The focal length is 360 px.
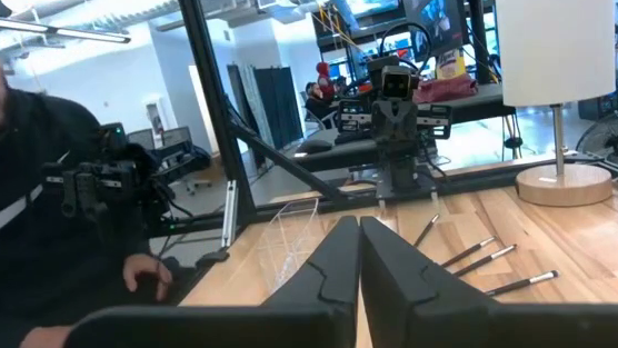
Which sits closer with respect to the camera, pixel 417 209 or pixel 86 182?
pixel 86 182

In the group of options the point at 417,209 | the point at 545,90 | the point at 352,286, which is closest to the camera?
the point at 352,286

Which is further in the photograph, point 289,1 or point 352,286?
point 289,1

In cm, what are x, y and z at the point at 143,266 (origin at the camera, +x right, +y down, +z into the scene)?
(-28.8, 16.2, 64.5)

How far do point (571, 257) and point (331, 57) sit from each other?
4.727 m

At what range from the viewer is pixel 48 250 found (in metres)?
0.592

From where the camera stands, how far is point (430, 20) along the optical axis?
43.57 inches

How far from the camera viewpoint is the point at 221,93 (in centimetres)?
77.0

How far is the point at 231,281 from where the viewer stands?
0.587 m

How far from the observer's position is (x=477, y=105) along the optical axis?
3.197ft

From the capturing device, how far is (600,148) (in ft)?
7.636

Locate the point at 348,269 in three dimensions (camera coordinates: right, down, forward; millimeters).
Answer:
(8, 19, 71)

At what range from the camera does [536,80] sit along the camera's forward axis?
0.533m

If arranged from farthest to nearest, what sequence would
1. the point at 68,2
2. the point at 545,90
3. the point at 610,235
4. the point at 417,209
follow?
the point at 68,2, the point at 417,209, the point at 545,90, the point at 610,235

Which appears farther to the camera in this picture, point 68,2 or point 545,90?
point 68,2

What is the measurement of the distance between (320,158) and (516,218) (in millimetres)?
651

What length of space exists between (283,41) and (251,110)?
1072 millimetres

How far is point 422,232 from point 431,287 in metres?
0.555

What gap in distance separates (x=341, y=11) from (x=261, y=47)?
122.4cm

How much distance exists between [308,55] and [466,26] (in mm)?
4345

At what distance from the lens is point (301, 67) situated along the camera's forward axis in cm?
507.0

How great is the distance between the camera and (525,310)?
3.5 cm

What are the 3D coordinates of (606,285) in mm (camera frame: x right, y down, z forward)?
(321, 120, 372)
